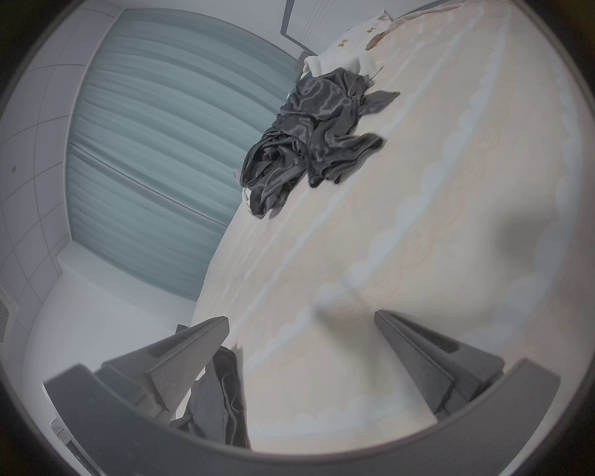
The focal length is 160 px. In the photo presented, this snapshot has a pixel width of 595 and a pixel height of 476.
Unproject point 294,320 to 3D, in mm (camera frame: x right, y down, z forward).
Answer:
(-2, 71, 130)

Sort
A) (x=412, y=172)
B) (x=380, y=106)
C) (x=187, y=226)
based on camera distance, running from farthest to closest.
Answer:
1. (x=187, y=226)
2. (x=380, y=106)
3. (x=412, y=172)

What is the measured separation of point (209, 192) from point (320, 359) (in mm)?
1686

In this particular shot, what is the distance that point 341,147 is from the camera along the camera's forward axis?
0.530 ft

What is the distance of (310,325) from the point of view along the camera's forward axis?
11.3 centimetres

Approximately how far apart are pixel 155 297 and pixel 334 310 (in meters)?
2.96

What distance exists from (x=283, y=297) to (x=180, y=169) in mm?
1687

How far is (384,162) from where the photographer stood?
0.383 feet

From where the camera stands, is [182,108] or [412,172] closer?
[412,172]

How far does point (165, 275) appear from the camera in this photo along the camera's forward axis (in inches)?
73.23

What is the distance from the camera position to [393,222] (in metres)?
0.09

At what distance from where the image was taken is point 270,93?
3.415 ft

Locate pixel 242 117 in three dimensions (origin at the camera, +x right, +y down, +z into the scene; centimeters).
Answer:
(-46.8, -101.9, 111.7)

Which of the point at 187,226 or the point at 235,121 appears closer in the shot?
the point at 235,121

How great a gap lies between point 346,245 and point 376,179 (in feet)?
0.20

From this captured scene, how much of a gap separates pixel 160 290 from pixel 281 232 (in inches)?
113.95

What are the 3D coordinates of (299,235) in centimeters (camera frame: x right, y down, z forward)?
(0.3, -0.3, 18.6)

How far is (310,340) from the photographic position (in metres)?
0.11

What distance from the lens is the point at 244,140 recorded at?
1229 millimetres

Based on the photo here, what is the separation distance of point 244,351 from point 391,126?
309 mm

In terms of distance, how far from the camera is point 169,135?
3.391 feet

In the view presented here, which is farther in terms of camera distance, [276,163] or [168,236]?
[168,236]

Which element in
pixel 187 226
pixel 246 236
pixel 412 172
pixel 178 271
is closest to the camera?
pixel 412 172
